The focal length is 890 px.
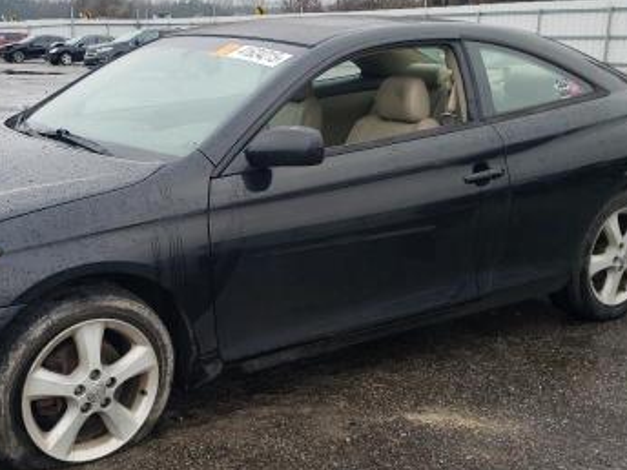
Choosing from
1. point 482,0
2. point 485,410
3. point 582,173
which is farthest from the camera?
point 482,0

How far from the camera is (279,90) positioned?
3493 mm

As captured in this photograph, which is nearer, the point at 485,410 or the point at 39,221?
the point at 39,221

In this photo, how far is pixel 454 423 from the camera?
140 inches

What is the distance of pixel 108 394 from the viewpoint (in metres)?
3.04

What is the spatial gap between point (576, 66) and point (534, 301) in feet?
4.33

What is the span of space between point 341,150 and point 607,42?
920 inches

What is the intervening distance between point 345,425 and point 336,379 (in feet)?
1.51

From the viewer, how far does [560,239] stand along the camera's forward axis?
14.3 ft

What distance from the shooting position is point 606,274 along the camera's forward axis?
4725 mm

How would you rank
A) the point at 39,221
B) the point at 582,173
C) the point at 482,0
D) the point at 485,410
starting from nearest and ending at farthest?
the point at 39,221, the point at 485,410, the point at 582,173, the point at 482,0

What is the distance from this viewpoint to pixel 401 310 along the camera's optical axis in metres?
3.80

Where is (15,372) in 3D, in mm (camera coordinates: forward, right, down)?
(2793, -970, 448)

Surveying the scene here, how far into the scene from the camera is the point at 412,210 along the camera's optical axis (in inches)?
147

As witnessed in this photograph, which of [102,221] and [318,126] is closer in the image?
[102,221]

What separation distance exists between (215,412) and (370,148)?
1.25m

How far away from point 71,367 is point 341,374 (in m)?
1.40

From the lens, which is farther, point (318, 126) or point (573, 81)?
point (573, 81)

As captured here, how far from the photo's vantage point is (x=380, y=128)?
13.0 feet

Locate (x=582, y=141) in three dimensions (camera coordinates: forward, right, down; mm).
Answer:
(4409, 1269, -443)

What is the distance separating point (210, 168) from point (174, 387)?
2.82ft

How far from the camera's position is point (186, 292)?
10.3 ft

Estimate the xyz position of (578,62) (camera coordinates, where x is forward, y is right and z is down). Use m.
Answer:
(4.67, 1.32, -0.86)
